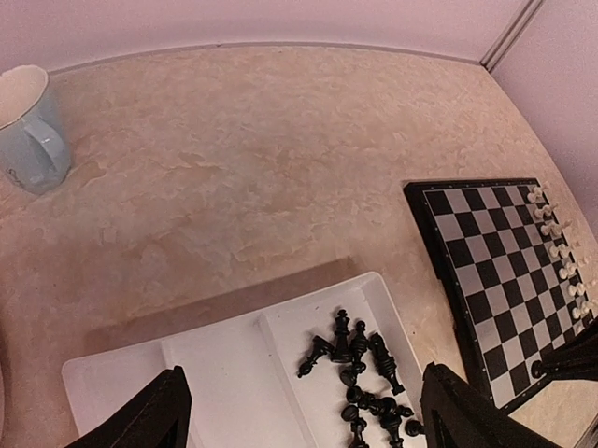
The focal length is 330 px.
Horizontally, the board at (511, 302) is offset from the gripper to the right.
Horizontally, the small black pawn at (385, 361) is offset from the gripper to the right.
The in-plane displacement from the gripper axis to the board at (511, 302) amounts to 242 mm right and 132 mm down.
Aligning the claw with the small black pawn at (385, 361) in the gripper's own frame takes 72 mm right and 132 mm down.
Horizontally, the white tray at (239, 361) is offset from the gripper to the left.
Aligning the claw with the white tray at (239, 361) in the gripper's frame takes 49 mm left and 119 mm down.
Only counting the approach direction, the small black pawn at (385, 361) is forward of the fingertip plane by 119 mm.
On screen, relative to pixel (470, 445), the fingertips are higher.
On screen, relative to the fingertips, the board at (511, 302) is higher.
